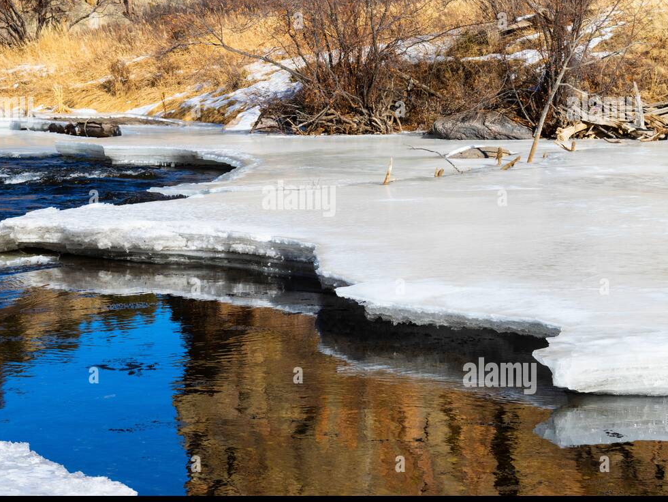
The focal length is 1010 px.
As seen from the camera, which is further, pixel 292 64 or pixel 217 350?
pixel 292 64

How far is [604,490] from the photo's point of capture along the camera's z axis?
376 centimetres

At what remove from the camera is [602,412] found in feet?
14.7

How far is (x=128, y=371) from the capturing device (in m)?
5.28

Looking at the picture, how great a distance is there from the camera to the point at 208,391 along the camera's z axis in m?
4.90

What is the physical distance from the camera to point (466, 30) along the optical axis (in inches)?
718

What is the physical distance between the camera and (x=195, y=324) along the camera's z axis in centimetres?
617

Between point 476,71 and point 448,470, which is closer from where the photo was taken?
point 448,470

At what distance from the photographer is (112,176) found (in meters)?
12.4

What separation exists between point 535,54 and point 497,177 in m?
7.19

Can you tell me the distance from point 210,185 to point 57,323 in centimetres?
420

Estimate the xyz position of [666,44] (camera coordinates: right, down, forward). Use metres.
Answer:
(5.70, -3.53, 17.47)

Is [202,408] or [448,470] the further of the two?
[202,408]

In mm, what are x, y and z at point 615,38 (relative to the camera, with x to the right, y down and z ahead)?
(4771, -3602, 17279)

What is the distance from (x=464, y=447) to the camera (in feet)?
13.6

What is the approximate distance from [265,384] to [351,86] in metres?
12.1

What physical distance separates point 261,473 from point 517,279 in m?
2.44

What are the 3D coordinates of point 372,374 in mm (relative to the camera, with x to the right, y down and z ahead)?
(193, 622, 5148)

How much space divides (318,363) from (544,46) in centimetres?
1291

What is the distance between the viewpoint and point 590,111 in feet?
50.1

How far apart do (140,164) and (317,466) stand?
1025cm
